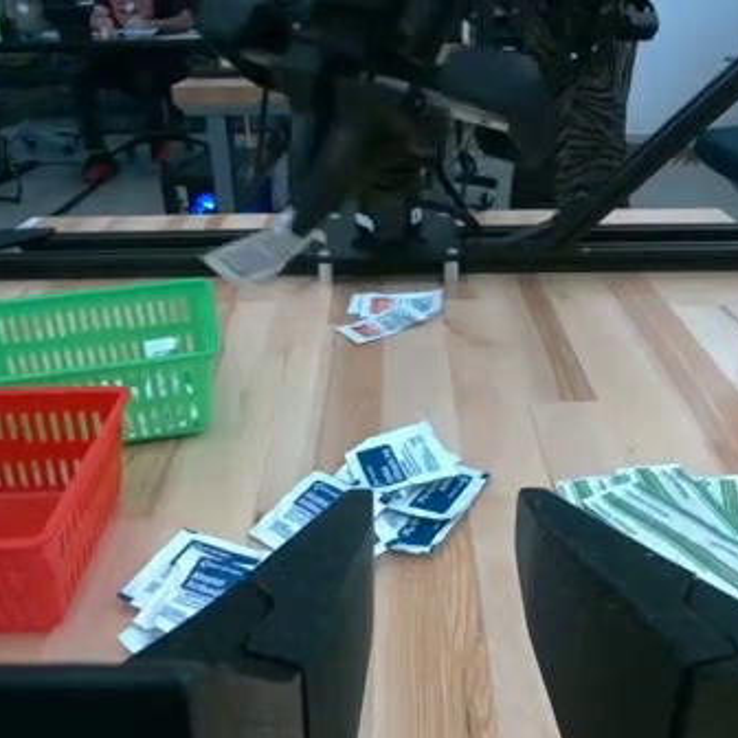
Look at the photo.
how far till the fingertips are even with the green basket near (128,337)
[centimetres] 35.9 centimetres
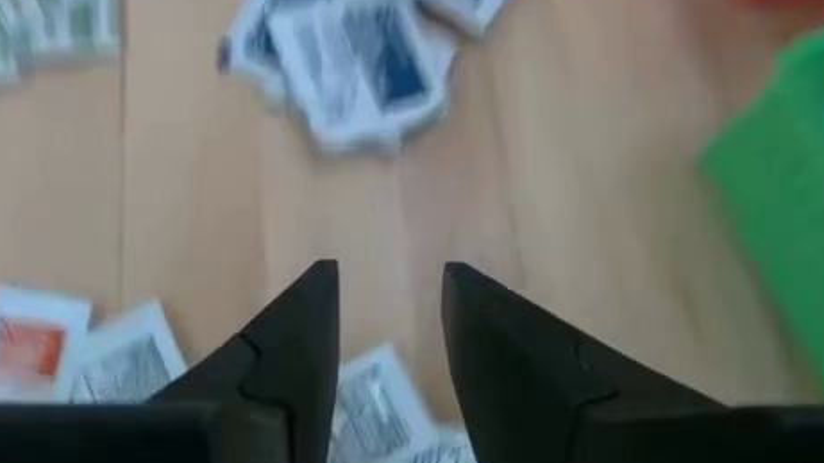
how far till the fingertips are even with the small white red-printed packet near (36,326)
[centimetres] 4.5 centimetres
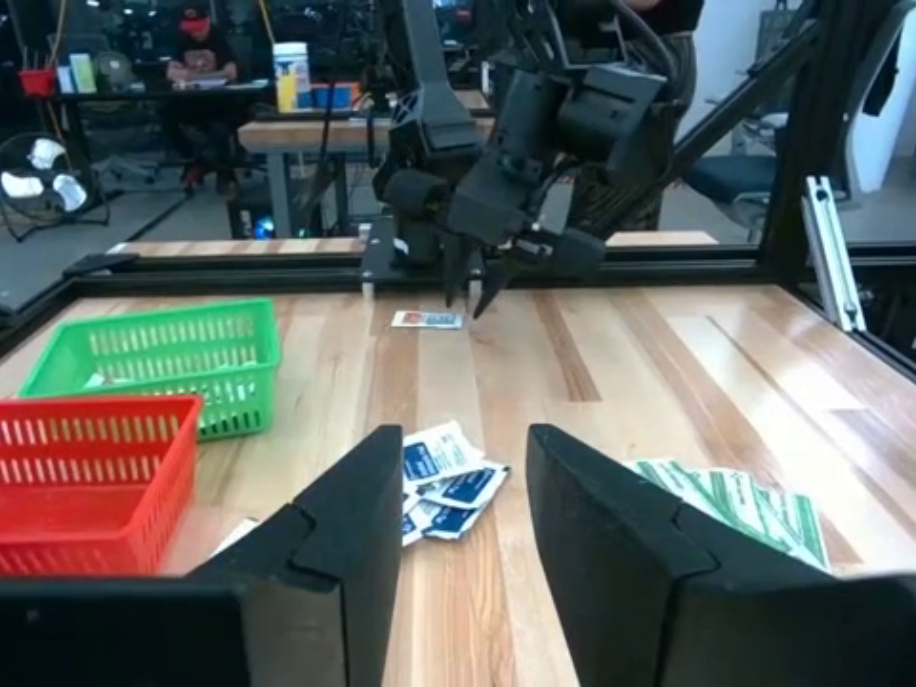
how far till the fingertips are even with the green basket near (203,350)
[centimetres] 35.4 centimetres
